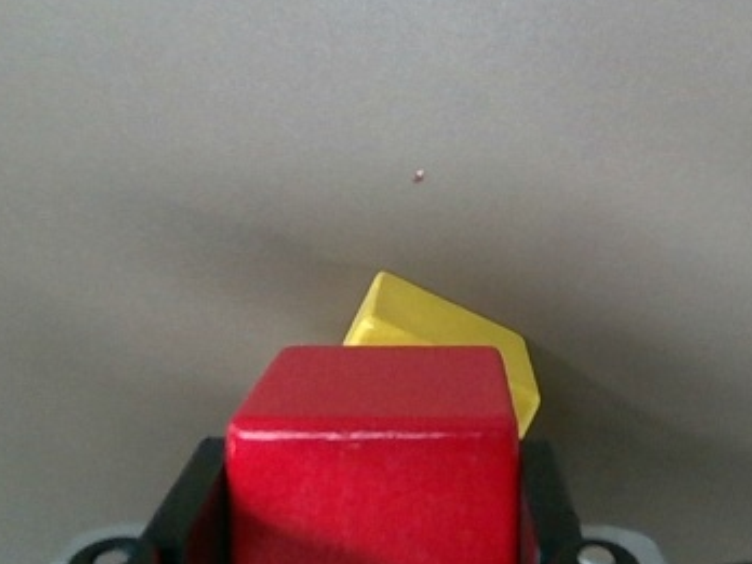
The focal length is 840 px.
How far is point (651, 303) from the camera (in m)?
0.254
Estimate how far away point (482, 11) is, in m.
0.243
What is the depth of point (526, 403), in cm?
20.7
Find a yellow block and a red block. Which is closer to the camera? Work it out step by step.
Yellow block: pixel (400, 314), depth ≈ 22.1 cm
Red block: pixel (370, 465), depth ≈ 13.6 cm
Comparison: 13.6 < 22.1
Closer: red block
